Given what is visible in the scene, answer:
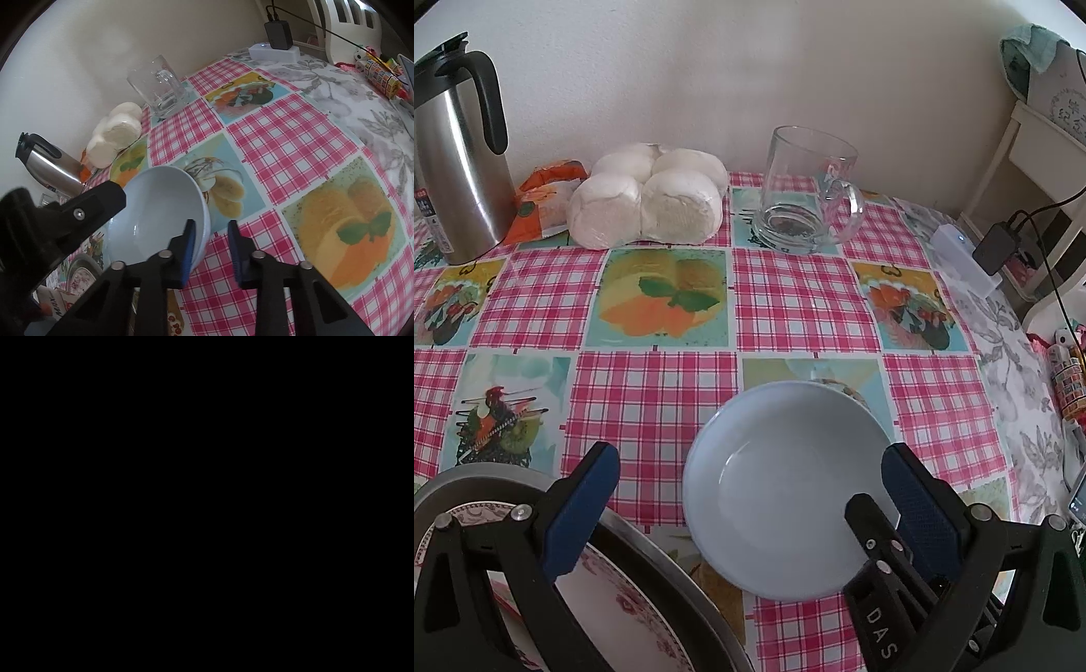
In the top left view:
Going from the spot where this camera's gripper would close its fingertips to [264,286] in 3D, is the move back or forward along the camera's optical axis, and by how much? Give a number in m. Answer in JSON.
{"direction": "back", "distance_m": 0.075}

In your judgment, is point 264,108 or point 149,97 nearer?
point 264,108

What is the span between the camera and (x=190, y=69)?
0.396 metres

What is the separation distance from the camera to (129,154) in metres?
0.289

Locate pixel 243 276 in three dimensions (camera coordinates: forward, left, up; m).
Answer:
(0.066, -0.016, -0.046)

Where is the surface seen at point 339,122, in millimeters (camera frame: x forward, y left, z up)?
(137, -161, 74)

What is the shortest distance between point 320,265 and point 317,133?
0.456 feet

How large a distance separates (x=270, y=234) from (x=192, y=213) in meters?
0.071

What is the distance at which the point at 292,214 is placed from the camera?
0.415 ft

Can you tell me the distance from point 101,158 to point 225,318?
0.363 m

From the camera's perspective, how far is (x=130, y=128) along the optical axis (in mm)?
274

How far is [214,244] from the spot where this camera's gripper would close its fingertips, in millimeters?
30

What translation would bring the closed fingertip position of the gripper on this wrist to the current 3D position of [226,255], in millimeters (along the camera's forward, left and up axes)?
(8, -14, -31)

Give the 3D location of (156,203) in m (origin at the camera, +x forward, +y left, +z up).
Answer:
(0.159, 0.055, -0.022)

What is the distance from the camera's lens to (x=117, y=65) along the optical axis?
12.04 inches

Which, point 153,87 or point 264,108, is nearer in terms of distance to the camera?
point 264,108

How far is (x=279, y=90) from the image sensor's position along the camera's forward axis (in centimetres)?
19.9

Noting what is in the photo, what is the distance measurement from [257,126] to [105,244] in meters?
0.300

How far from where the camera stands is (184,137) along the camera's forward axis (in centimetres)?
23.1

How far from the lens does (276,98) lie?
0.192 m

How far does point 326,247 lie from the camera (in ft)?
0.328

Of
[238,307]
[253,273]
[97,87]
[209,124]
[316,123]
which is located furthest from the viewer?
[97,87]

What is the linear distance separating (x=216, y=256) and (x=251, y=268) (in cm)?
7.5

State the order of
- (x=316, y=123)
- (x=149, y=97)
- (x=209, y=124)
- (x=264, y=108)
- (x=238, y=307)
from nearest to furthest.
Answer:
(x=238, y=307)
(x=316, y=123)
(x=264, y=108)
(x=209, y=124)
(x=149, y=97)

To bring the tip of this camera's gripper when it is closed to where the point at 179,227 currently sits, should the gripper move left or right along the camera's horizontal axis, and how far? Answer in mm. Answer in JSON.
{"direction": "left", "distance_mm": 29}

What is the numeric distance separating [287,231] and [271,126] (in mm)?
124
